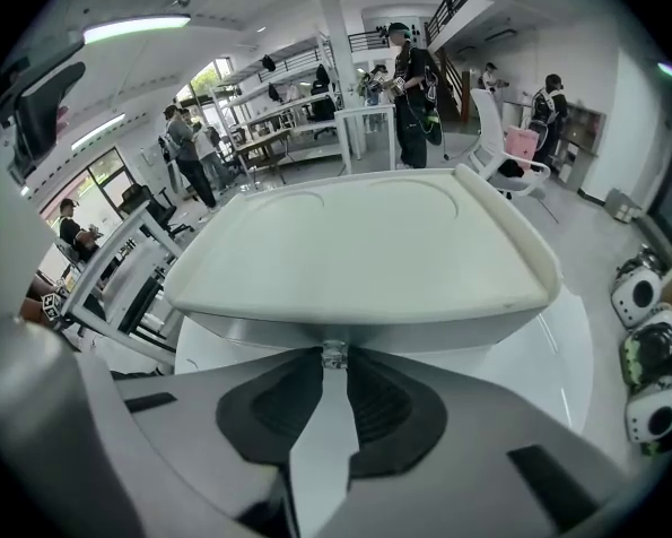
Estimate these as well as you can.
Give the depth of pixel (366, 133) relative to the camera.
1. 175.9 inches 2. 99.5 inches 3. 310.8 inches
2. 99.5 inches
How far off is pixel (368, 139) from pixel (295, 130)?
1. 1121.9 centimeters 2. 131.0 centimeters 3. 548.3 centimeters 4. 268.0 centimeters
2. 131.0 centimeters
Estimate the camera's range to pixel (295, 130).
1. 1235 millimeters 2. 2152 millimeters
2. 2152 millimeters
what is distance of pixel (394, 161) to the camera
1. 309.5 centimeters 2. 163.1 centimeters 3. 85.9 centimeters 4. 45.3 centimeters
2. 163.1 centimeters
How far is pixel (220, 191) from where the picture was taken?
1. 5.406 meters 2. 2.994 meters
2. 2.994 meters
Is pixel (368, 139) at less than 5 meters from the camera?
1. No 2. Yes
2. Yes
